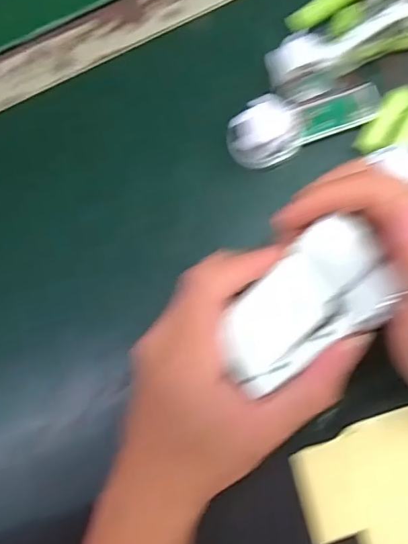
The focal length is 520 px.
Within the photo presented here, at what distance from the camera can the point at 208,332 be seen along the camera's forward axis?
0.792 ft

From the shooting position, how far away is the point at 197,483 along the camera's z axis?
0.858 feet

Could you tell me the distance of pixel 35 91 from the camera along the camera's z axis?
1.229 feet

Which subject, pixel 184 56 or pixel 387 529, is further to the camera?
pixel 184 56

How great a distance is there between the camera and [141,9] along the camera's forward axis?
0.367 meters

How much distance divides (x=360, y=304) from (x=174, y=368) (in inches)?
3.56

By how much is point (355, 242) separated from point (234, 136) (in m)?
0.120

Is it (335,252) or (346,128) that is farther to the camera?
(346,128)

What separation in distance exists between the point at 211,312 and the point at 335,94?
178 mm

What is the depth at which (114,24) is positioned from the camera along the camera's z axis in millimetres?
368

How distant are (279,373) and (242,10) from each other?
346mm

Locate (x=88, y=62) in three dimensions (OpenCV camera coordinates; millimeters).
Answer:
(-82, -150, 367)

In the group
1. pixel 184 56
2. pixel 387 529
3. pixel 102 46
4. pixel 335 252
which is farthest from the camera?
pixel 184 56

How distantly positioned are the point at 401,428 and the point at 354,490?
4.5cm

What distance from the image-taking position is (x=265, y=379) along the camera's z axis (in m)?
0.247

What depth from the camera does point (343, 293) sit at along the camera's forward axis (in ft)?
0.794

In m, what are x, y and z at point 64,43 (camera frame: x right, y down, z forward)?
(-0.099, -0.165, 0.370)

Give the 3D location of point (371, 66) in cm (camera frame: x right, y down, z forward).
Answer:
(11.2, -13.7, 31.9)

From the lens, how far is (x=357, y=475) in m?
0.312

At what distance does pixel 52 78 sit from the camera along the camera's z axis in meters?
0.372

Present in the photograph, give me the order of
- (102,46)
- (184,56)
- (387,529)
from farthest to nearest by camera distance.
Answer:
(184,56) > (102,46) > (387,529)

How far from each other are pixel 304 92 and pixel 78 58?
0.164m
